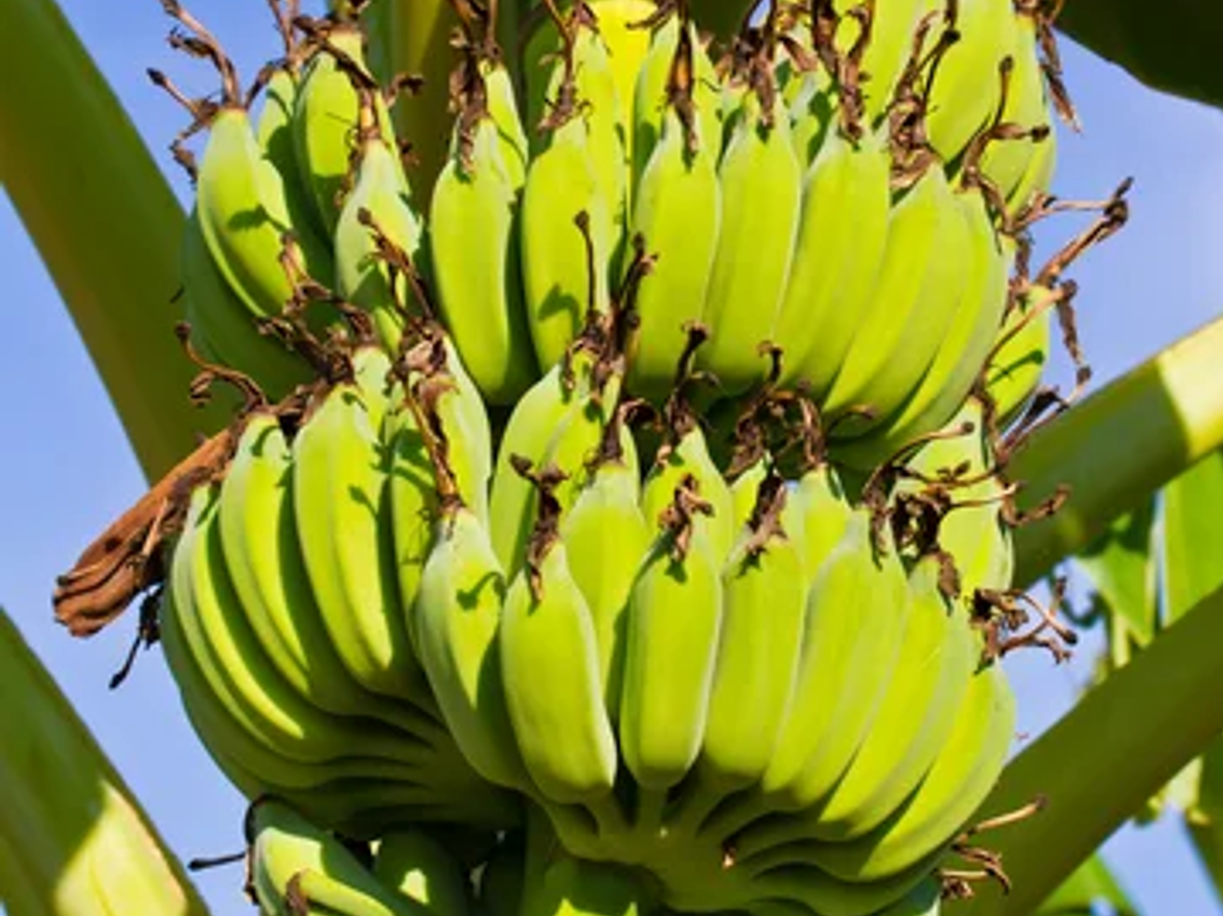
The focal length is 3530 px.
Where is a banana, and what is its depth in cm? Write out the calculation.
Pixel: (676, 229)
Opposite edges: (659, 400), (689, 28)
Span in pixels = sqrt((689 - 659)^2 + (400 - 28)^2) = 373 px
Actual span ≈ 12.2 cm
Depth = focal length * actual span / span in pixels = 3530 * 12.2 / 373 = 115.5 cm
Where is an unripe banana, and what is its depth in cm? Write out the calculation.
Pixel: (485, 243)
Opposite edges: (485, 69), (495, 406)
Span in pixels = sqrt((495 - 485)^2 + (406 - 69)^2) = 337 px
Actual span ≈ 11.3 cm
Depth = focal length * actual span / span in pixels = 3530 * 11.3 / 337 = 118.4 cm
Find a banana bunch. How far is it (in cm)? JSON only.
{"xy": [618, 481], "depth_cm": 108.9}
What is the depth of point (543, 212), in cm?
116.6
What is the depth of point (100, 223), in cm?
145.2
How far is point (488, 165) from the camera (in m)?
1.185
